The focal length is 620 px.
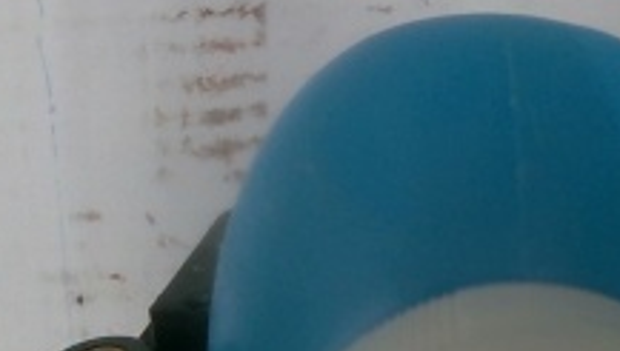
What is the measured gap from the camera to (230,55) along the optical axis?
221 millimetres

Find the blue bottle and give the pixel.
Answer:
[495,189]

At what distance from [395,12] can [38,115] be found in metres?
0.132

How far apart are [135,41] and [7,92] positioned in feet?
0.168

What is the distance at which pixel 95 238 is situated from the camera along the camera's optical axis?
9.33 inches

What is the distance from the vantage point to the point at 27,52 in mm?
233

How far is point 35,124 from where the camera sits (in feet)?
0.772

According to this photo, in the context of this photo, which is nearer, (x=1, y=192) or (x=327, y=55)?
(x=327, y=55)

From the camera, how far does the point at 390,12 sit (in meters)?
0.211

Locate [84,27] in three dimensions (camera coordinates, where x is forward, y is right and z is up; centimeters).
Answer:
(22.8, -7.8, 5.2)

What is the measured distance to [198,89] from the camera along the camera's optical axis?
8.83 inches

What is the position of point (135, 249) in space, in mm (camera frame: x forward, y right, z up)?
(235, -63, -28)

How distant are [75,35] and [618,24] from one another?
187 mm

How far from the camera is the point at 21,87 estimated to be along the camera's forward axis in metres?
0.235

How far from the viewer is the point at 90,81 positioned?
23.0cm

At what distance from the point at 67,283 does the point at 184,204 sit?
56 millimetres

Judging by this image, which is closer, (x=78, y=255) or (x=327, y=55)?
(x=327, y=55)
